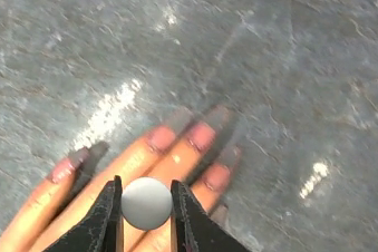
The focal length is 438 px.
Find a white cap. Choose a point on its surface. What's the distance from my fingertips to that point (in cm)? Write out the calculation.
Where the fingertips would meet: at (149, 193), depth ≈ 14.9 cm
White cap: at (147, 203), depth ≈ 13.1 cm
Ahead = object depth - fingertip depth = 13.1 - 14.9 = -1.8 cm
Right of the fingertips ≈ 0.0 cm
Down from the fingertips ≈ 0.1 cm
Straight-line distance = sqrt(ahead^2 + right^2 + down^2) = sqrt((-1.8)^2 + 0.0^2 + 0.1^2) = 1.8 cm
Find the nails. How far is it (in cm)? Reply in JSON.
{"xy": [200, 135], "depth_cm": 19.8}
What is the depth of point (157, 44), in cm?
22.0
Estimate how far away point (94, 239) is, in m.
0.09
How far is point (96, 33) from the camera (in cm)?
22.8
